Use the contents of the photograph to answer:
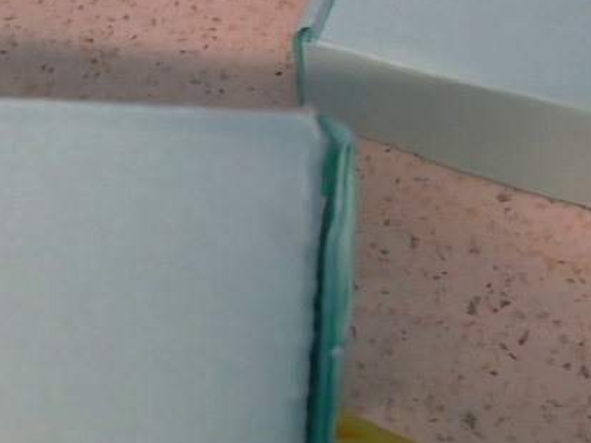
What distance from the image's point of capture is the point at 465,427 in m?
0.153

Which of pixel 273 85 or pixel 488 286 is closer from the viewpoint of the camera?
pixel 488 286

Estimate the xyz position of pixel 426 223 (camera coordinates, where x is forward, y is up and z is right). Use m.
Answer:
(0.175, -0.001, 0.040)

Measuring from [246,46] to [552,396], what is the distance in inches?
5.84

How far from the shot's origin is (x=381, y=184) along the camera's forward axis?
180mm

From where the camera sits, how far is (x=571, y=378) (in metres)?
0.157

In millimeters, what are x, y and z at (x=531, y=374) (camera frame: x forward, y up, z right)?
(157, -43, 65)

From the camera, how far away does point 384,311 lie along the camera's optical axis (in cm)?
16.5

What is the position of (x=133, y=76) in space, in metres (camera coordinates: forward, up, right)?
(0.199, 0.051, -0.058)

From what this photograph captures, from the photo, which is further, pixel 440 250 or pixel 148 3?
pixel 148 3

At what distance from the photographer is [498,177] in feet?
0.577

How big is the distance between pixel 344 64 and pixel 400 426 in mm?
100

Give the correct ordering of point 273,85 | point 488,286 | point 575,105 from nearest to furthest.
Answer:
point 575,105 → point 488,286 → point 273,85

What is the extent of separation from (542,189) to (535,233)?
14mm

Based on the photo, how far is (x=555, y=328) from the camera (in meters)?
0.162

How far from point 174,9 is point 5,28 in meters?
0.065

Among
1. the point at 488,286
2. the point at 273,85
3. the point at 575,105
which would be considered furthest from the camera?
the point at 273,85

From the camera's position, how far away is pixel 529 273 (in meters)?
0.168

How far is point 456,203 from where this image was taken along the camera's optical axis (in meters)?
0.177

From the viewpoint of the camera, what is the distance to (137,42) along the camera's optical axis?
204 millimetres

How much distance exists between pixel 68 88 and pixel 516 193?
156 mm

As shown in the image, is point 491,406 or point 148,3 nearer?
point 491,406
